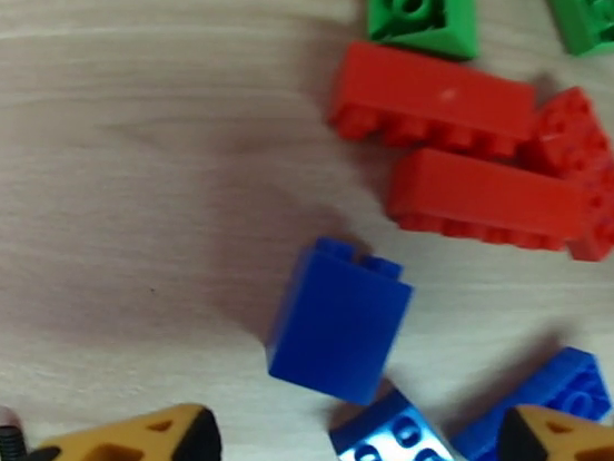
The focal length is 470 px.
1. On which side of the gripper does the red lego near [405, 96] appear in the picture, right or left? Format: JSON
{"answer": "right"}
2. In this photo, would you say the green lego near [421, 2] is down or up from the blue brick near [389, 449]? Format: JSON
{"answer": "up"}
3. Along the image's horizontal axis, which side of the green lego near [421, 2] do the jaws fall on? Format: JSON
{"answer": "left"}
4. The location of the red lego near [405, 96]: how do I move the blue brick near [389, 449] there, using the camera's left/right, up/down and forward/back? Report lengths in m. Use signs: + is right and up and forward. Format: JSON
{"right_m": 0.003, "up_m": 0.115, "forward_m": -0.006}
